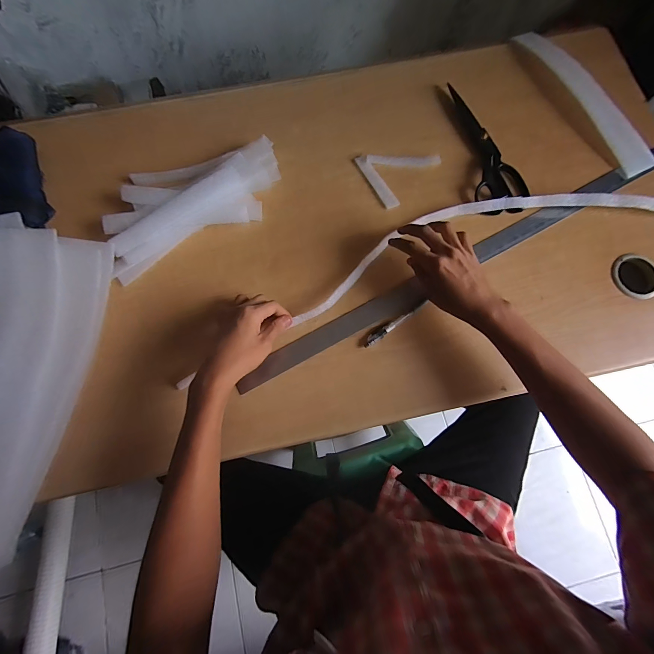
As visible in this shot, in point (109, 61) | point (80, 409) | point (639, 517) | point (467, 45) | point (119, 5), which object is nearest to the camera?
point (639, 517)

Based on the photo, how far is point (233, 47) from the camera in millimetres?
1020

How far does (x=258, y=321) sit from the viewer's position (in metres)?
0.390

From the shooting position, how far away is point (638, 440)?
313mm

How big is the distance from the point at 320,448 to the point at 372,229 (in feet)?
2.864

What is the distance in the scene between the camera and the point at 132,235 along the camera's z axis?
1.492ft

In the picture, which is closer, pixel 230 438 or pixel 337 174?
pixel 230 438

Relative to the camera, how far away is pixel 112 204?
52.1 cm

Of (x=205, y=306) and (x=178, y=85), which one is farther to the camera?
(x=178, y=85)

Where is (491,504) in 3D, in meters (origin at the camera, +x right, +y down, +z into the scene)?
(0.237, 0.254, 0.456)

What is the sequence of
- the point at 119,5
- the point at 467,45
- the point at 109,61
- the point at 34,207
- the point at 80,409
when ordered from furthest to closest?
the point at 467,45, the point at 109,61, the point at 119,5, the point at 34,207, the point at 80,409

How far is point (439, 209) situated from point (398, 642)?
490mm

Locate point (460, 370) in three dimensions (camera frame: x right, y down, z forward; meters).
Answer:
(0.182, 0.059, 0.432)

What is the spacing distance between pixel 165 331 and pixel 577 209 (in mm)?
629

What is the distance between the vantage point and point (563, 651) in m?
0.203

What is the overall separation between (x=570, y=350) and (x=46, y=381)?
0.676 meters

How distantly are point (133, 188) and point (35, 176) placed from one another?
161 mm

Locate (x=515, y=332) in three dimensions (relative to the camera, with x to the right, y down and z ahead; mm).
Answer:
(214, 5, 357)

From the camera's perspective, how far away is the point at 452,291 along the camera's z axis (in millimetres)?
381

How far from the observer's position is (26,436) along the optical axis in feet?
1.282

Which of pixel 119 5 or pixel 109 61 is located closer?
pixel 119 5

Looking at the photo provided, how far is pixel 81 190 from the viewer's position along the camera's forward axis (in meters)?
0.506

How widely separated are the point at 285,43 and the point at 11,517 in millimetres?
1300
